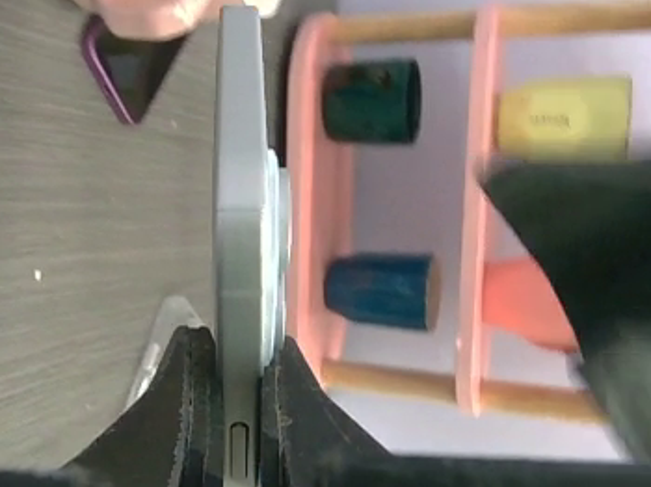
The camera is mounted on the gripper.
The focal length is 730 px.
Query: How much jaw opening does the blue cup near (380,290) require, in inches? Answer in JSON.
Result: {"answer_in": 2.9}
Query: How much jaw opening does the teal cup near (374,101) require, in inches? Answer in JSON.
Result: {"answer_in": 3.9}
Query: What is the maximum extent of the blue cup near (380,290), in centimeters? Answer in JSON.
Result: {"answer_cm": 11.9}
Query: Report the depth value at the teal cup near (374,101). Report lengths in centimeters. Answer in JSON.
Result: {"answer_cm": 69.8}
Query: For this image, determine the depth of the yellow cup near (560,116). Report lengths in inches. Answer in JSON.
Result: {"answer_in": 25.4}
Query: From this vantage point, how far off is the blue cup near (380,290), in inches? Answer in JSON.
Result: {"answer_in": 28.8}
